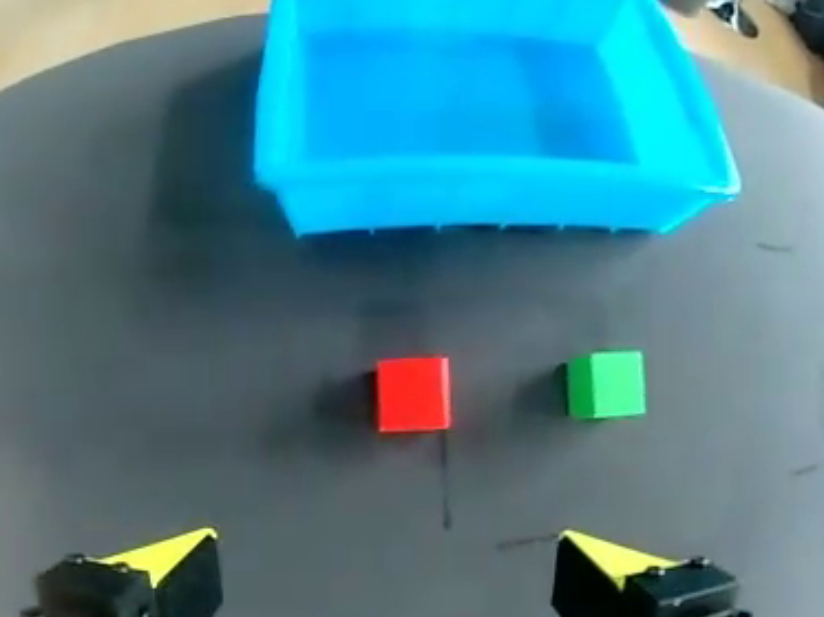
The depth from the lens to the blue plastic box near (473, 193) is 19.1 centimeters.
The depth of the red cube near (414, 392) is 19.5 centimeters.
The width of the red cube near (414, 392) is 3.2 centimeters.
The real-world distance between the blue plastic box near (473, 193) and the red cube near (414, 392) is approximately 9.1 centimeters.
